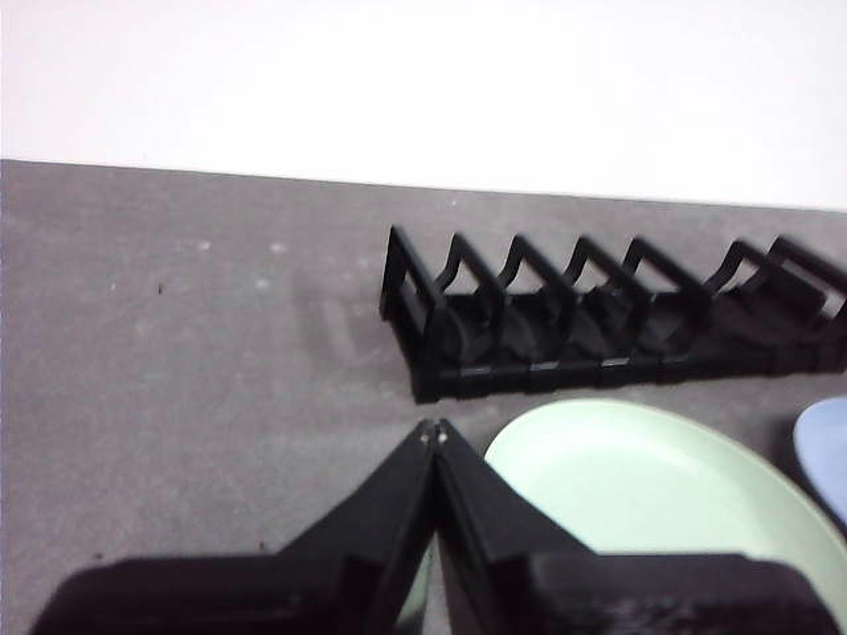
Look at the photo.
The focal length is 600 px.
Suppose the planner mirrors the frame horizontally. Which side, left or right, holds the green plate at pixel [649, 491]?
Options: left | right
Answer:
left
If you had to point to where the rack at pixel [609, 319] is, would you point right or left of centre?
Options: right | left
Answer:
right
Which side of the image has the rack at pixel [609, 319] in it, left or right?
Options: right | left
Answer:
right
